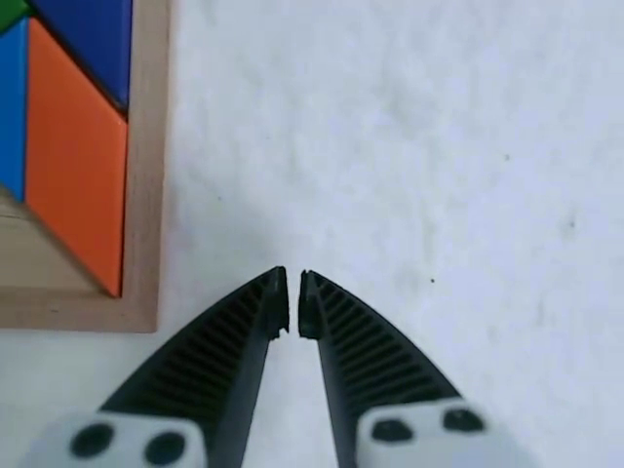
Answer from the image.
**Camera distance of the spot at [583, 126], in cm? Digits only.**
13.5

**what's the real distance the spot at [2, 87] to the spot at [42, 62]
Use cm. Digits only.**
1.3

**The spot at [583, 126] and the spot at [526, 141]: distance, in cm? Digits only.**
1.9

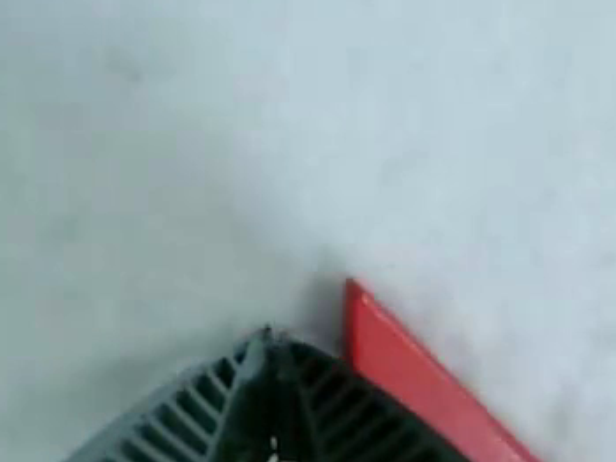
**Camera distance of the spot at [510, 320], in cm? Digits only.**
11.8

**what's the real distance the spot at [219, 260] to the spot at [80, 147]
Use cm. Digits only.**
2.4

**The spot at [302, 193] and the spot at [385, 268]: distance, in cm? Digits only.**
1.6

